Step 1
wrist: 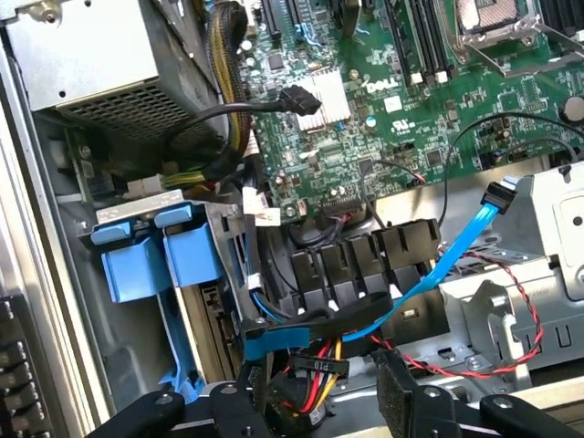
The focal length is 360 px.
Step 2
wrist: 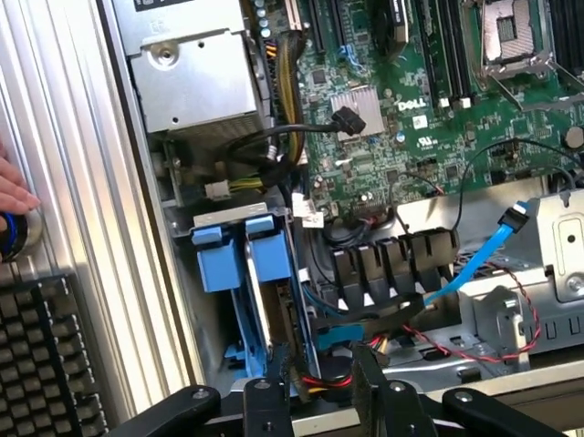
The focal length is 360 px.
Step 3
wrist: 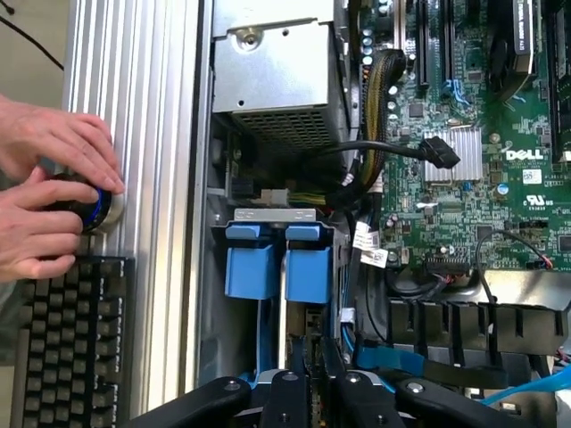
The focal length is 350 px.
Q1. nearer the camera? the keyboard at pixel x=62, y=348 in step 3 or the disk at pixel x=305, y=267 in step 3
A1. The disk.

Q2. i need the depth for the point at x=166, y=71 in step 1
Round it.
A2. ~18 centimeters.

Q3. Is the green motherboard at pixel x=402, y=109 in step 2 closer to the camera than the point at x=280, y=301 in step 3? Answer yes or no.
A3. No.

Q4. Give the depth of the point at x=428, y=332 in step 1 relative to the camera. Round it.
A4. ~23 centimeters.

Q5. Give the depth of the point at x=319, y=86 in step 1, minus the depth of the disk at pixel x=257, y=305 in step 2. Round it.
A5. 7 centimeters.

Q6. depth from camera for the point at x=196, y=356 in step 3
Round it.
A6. ~18 centimeters.

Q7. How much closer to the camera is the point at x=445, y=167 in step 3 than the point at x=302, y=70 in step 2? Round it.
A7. 11 centimeters.

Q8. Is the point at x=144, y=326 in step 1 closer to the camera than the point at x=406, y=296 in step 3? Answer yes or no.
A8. Yes.

